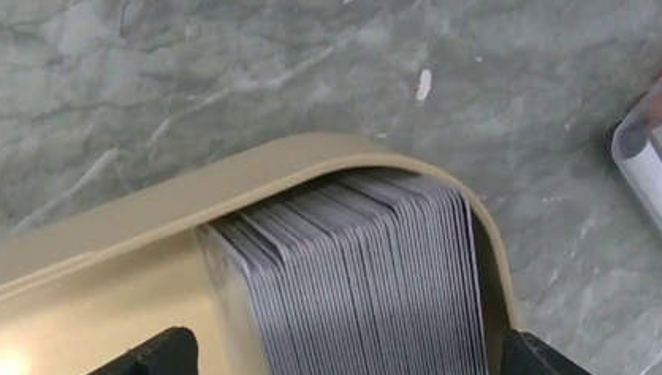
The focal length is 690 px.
What is the distance between the camera and point (x=374, y=7) (meters)? -> 0.183 m
Is point (x=201, y=18) or is point (x=536, y=71) the farther one from the camera? -> point (x=536, y=71)
For this image, determine the depth of point (x=480, y=98). [meters] -> 0.198 m
From the camera, how far is point (x=599, y=43) (meters)? -> 0.206 m
Checking: how far is point (x=342, y=219) from my camera right now (meters)? -> 0.136 m
Range to point (x=599, y=100) (meters)? -> 0.210 m
